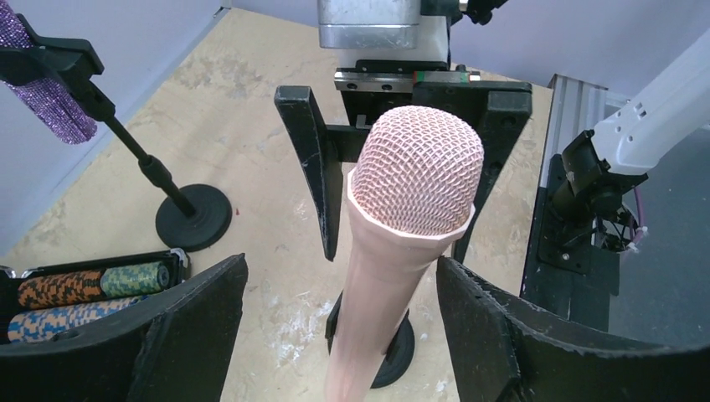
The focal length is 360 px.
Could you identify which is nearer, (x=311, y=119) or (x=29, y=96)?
(x=311, y=119)

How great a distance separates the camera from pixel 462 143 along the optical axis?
0.378 ft

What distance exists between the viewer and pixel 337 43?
0.480ft

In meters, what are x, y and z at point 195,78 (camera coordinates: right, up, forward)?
(-0.319, 0.243, 0.690)

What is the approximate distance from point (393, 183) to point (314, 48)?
2.276ft

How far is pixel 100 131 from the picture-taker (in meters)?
0.615

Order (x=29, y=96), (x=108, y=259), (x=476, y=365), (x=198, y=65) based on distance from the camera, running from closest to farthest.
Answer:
(x=476, y=365)
(x=29, y=96)
(x=108, y=259)
(x=198, y=65)

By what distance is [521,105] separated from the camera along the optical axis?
6.94 inches

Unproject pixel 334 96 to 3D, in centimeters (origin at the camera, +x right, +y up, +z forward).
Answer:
(-4.9, 20.0, 66.8)

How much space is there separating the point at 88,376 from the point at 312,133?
6.63 inches

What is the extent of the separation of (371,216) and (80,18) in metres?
0.674

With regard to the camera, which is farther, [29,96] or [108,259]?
[108,259]

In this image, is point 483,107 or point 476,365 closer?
point 476,365

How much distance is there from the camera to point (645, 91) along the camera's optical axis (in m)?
0.362

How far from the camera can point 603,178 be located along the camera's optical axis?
415 mm

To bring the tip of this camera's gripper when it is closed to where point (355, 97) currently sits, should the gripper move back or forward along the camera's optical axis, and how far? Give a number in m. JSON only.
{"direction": "forward", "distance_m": 0.063}

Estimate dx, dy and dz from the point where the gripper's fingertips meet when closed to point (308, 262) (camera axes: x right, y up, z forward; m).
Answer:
(-0.066, -0.059, 0.364)

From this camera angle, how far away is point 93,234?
0.529 m

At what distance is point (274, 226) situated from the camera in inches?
21.18

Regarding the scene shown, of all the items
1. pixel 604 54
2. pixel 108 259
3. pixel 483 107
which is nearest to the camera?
pixel 483 107

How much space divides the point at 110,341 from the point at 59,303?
0.513 metres

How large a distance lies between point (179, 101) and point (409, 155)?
671 millimetres

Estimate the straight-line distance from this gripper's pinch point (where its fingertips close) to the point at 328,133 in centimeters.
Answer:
11.2

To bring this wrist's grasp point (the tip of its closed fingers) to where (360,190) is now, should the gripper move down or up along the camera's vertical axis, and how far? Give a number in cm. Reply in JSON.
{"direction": "up", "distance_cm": 2.9}

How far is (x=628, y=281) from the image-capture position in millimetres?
495

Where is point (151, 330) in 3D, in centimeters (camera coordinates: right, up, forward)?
(-4.7, -2.8, 7.9)

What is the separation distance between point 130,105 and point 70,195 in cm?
19.7
